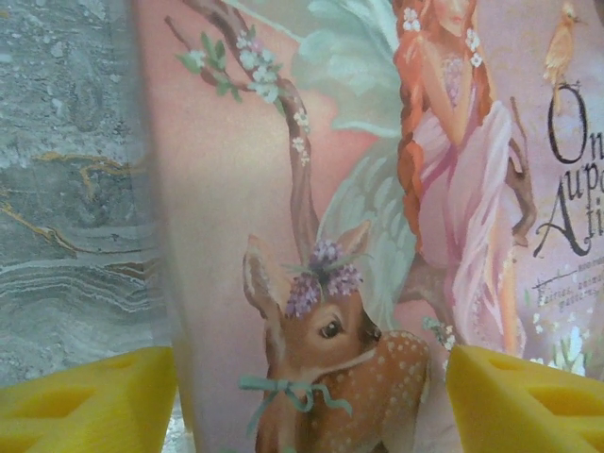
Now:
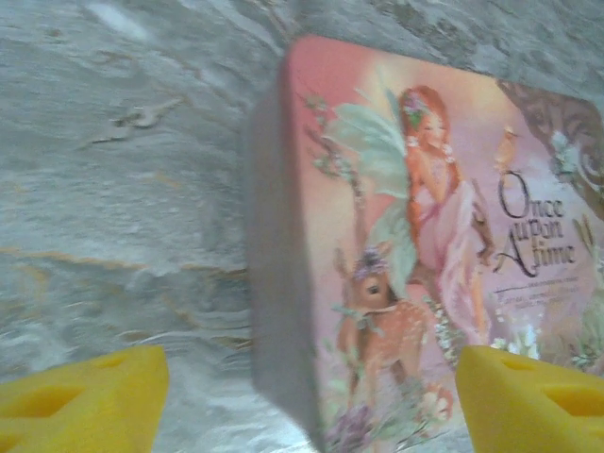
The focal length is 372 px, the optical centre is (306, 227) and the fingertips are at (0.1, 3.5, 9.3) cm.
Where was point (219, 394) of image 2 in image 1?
[128, 346]
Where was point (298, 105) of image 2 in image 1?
out of view
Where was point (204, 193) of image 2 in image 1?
[61, 32]
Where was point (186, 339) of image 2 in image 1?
[60, 271]
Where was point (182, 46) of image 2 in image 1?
out of view
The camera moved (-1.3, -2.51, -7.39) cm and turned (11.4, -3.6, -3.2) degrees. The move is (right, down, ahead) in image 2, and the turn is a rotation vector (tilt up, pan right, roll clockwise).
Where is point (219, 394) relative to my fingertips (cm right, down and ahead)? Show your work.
Match in image 1: (128, 346)
Lens distortion: small
Without the rotation = (128, 346) rotated by (-11.4, 3.6, 3.2) degrees = (133, 419)
Disparity in x = 133 − 219 = -86 px
Pixels from centre = 133 − 306 = -173 px
Depth = (focal length × move right − pixels from centre × move ahead) / disparity = (372 × (-1.3) − (-173) × (-7.39)) / (-86) = (-483.6 − 1278.47) / (-86) = -1762.07 / (-86) = 20.5 cm
Right of the camera = (x − centre x) × depth / focal length = (219 − 306) × 20.5 / 372 = -4.8 cm
Down from the camera = (y − centre y) × depth / focal length = (394 − 227) × 20.5 / 372 = 9.2 cm
Offset = (right, down, depth) − fingertips = (-4.8, 9.2, 20.5) − (0.1, 3.5, 9.3) = (-4.9, 5.7, 11.2) cm
Would the fingertips close on that exact spot? no
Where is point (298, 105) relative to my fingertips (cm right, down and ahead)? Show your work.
Match in image 1: out of view, so can't triangulate
Depth by eye ≈ 15.1 cm
Right of the camera = (x − centre x) × depth / focal length = (298 − 306) × 15.1 / 372 = -0.3 cm
Down from the camera = (y − centre y) × depth / focal length = (105 − 227) × 15.1 / 372 = -5.0 cm
Offset = (right, down, depth) − fingertips = (-0.3, -5.0, 15.1) − (0.1, 3.5, 9.3) = (-0.4, -8.5, 5.8) cm
Would the fingertips close on that exact spot? no
